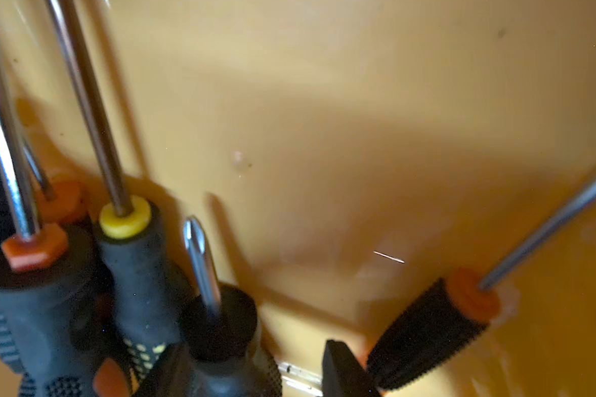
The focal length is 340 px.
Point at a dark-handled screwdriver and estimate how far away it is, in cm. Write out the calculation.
Pixel: (234, 391)
Edge pixels: (184, 340), (261, 330)
Apparent size = √((261 - 184)² + (340 - 330)²) = 78 px
Actual size ≈ 2.3 cm
Depth = focal length · actual size / apparent size = 340 · 2.3 / 78 = 10.0 cm
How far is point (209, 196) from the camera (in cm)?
9.6
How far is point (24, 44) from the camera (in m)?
0.082
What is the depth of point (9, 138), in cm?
7.5
